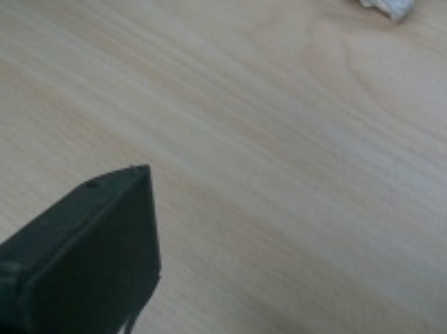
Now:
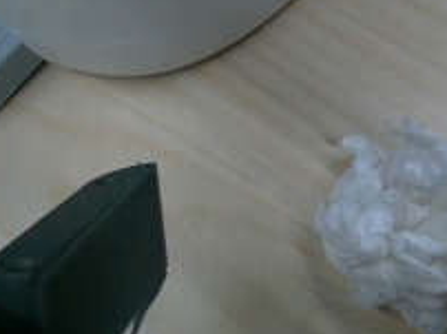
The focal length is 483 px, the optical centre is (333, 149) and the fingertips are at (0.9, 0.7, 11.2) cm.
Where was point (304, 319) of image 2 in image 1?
[309, 22]
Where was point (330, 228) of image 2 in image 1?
out of view
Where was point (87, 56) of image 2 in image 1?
out of view
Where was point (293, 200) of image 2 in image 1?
out of view
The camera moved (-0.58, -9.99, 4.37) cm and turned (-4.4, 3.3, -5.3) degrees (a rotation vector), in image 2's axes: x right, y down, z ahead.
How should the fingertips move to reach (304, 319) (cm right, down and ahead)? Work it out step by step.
Match in image 1: (309, 22)
Lens distortion: small
Corrected for the turn = (309, 22) rotated by (4.4, -3.3, 5.3) degrees = (294, -22)
Parallax in y = -22 - 319 = -341 px
Pixels from centre = -22 - 149 = -171 px
Depth = (focal length · move down - pixels from centre · move ahead) / parallax = (483 · (-9.99) - (-171) · 4.37) / (-341) = (-4825.17 - (-747.27)) / (-341) = -4077.9 / (-341) = 12.0 cm
Right of the camera = (x - centre x) · depth / focal length = (304 - 333) · 12.0 / 483 = -0.7 cm
Down from the camera = (y - centre y) · depth / focal length = (319 - 149) · 12.0 / 483 = 4.2 cm
From the fingertips = (right, down, depth) - fingertips = (-0.7, 4.2, 12.0) - (0.9, 0.7, 11.2) = (-1.6, 3.5, 0.8) cm
Between the fingers? no
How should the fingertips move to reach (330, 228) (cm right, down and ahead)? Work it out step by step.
Match in image 1: out of view, so can't triangulate
Estimated depth ≈ 11.8 cm
Right of the camera = (x - centre x) · depth / focal length = (330 - 333) · 11.8 / 483 = -0.1 cm
Down from the camera = (y - centre y) · depth / focal length = (228 - 149) · 11.8 / 483 = 1.9 cm
From the fingertips = (right, down, depth) - fingertips = (-0.1, 1.9, 11.8) - (0.9, 0.7, 11.2) = (-1.0, 1.2, 0.6) cm
Between the fingers? maybe
